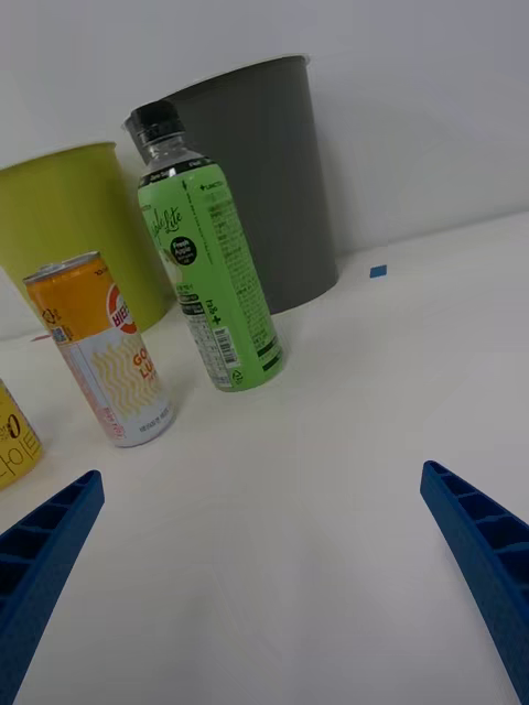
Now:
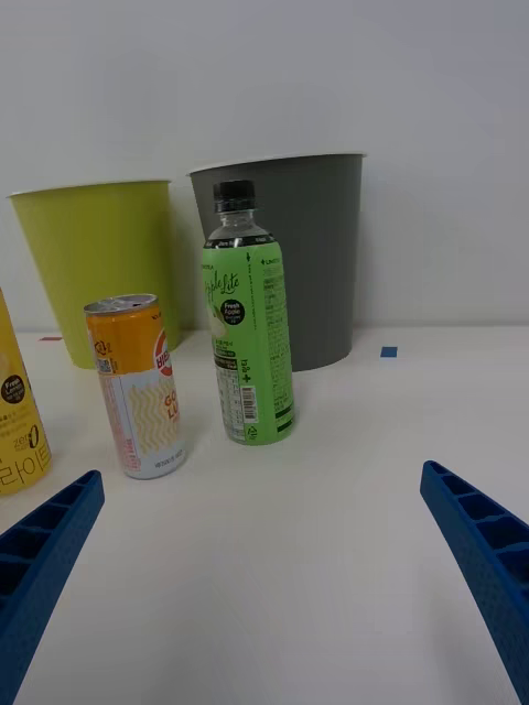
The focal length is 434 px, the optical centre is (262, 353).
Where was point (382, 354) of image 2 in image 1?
[372, 275]
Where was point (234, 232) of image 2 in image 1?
[165, 162]
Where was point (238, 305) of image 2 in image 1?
[187, 242]
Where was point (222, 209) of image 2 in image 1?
[146, 140]
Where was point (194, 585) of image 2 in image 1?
[187, 538]
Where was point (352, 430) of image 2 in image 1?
[343, 353]
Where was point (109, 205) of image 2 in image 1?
[51, 179]
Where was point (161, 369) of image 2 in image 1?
[121, 327]
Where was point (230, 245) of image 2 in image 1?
[163, 176]
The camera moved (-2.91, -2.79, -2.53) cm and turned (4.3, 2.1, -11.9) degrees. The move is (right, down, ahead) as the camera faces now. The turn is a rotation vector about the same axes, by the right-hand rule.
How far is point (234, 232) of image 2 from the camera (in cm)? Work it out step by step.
Same point in image 1: (165, 162)
Lens distortion: small
Corrected for the turn = (165, 162) rotated by (-4.3, -2.1, 11.9) degrees = (189, 181)
Shift in y = 181 - 232 = -51 px
Pixels from centre = 181 - 353 = -172 px
Depth = (focal length * move down - pixels from centre * move ahead) / shift = (434 * (-2.79) - (-172) * (-2.53)) / (-51) = (-1210.86 - 435.16) / (-51) = -1646.02 / (-51) = 32.3 cm
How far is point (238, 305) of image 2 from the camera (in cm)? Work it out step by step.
Same point in image 1: (187, 242)
Lens distortion: small
Corrected for the turn = (187, 242) rotated by (-4.3, -2.1, 11.9) degrees = (193, 261)
Shift in x = 193 - 238 = -45 px
Pixels from centre = 193 - 262 = -69 px
Depth = (focal length * move right - pixels from centre * move ahead) / shift = (434 * (-2.91) - (-69) * (-2.53)) / (-45) = (-1262.94 - 174.57) / (-45) = -1437.51 / (-45) = 31.9 cm
